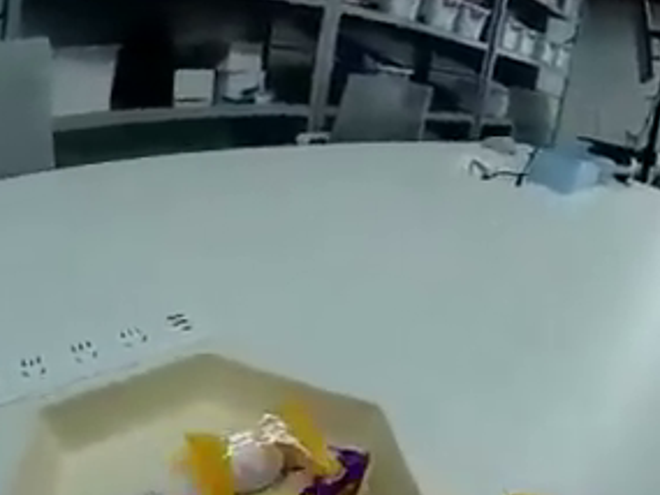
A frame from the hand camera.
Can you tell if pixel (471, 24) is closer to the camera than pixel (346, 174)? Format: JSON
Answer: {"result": false}
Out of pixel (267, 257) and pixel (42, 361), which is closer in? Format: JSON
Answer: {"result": "pixel (42, 361)"}
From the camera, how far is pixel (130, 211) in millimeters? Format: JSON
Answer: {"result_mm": 610}
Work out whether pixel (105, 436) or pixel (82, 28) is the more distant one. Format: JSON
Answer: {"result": "pixel (82, 28)"}
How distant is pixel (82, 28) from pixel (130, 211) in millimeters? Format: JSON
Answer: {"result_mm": 1750}
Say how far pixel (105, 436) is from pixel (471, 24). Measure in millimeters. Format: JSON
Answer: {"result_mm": 3301}
